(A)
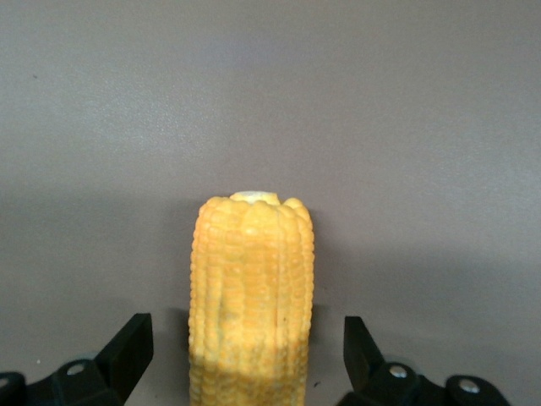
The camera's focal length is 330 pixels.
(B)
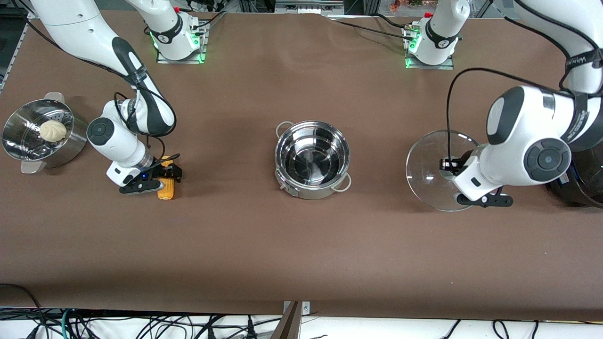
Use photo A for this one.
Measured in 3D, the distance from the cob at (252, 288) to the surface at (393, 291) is 8 centimetres.
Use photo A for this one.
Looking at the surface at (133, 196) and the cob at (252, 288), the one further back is the surface at (133, 196).
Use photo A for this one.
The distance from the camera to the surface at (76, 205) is 16 centimetres.
